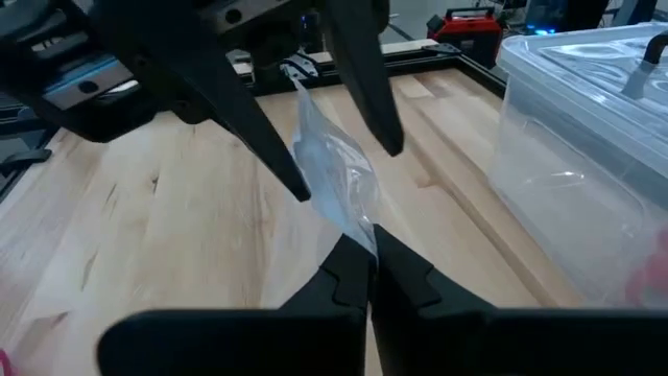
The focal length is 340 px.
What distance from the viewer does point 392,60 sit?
0.681 metres

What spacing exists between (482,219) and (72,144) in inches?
23.11

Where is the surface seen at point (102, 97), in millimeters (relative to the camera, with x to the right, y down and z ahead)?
(-98, -38, 143)

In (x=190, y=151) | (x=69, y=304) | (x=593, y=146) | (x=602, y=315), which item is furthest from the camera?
(x=190, y=151)

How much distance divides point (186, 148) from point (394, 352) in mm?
482

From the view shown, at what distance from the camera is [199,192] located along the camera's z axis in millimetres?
411

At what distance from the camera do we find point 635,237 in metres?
0.227

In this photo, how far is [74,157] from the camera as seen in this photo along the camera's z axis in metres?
0.485

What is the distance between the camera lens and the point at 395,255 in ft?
0.267

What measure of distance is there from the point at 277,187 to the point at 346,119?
0.597ft

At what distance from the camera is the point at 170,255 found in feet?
1.106

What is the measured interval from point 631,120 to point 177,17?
0.242 meters

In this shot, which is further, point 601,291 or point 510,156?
point 510,156

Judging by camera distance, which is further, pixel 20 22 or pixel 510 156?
pixel 510 156

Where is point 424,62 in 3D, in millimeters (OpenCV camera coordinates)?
(179, -241, 659)

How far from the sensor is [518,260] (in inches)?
12.23

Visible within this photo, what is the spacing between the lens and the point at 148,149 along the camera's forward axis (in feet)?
1.611

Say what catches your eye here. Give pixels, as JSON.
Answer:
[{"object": "clear plastic wrapper", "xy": [333, 179]}]
